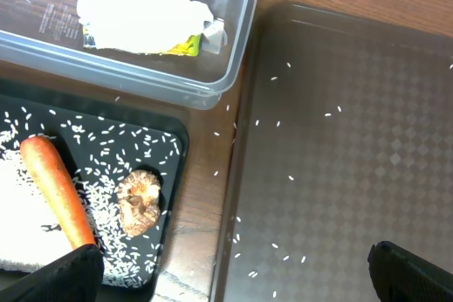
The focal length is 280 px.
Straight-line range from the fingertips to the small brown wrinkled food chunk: twenty-one centimetres.
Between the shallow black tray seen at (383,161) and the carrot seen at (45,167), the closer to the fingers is the carrot.
